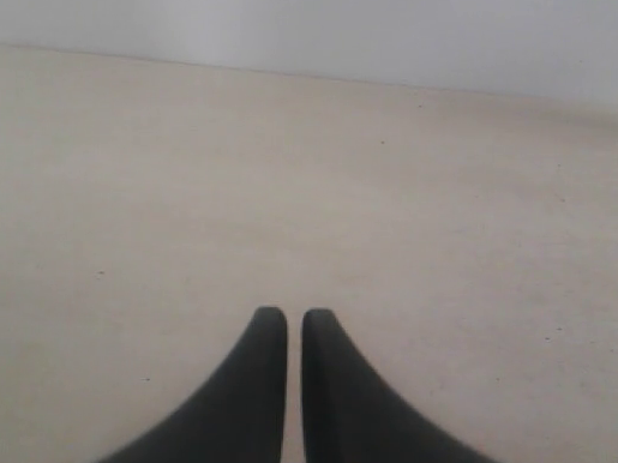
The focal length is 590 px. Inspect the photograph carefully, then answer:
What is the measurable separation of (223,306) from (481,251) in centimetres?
19.3

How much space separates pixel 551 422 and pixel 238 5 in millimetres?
504

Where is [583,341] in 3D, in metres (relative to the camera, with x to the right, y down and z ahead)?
(0.167, 0.067, 0.367)

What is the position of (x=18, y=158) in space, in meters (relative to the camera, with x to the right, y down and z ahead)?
(-0.240, -0.060, 0.488)

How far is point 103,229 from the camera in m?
0.421

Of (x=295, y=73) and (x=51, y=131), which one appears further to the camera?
(x=295, y=73)

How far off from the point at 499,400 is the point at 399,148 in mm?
281

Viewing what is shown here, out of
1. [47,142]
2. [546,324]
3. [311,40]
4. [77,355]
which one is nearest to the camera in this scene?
[77,355]

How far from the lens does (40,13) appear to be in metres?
0.654

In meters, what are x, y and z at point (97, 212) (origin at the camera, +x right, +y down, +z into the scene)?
(-0.157, -0.014, 0.437)

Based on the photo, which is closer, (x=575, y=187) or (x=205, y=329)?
(x=205, y=329)

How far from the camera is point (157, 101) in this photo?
59.3cm

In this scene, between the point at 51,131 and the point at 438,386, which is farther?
the point at 51,131

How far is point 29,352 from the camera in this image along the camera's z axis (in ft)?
1.081

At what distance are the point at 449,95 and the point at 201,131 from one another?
0.934ft

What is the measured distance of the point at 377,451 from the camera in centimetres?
6.6

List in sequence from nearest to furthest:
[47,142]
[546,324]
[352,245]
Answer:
[546,324] < [352,245] < [47,142]

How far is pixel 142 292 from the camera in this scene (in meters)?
0.374

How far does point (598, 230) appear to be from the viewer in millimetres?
465

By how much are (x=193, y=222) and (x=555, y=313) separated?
0.255 m

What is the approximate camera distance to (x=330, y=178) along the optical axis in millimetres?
499

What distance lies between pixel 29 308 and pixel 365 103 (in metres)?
0.397

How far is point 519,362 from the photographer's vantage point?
1.145 feet
